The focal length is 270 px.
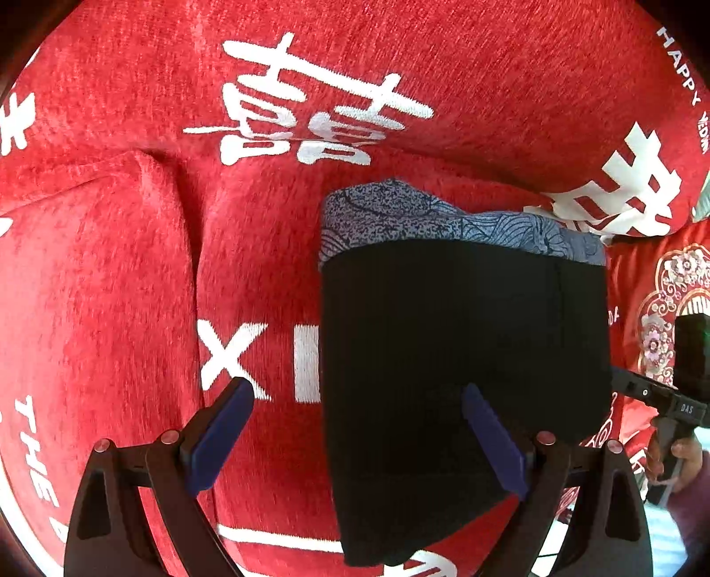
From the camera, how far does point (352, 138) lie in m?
0.194

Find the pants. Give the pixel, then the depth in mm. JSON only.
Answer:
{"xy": [462, 355], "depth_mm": 127}

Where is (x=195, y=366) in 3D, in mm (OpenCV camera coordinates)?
(-111, 44, 161)

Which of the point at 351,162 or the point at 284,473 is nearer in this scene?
the point at 284,473

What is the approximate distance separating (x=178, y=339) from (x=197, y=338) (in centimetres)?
1.5

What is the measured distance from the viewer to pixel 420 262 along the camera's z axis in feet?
0.422

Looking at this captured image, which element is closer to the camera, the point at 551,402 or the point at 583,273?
the point at 551,402

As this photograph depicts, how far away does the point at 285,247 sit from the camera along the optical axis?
184mm

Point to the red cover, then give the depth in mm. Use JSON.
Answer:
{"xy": [133, 289], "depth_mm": 147}

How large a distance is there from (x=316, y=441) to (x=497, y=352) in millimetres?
121

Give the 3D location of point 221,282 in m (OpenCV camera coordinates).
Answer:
(-0.095, -0.013, 0.176)

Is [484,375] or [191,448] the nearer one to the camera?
[191,448]

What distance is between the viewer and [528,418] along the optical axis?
0.131m

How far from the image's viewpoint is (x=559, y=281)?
156mm

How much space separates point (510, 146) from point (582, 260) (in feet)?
0.367

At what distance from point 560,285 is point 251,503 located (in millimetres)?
267

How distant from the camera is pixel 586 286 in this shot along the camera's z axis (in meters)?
0.165

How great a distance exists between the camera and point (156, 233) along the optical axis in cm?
15.9

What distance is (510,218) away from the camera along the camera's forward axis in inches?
5.44
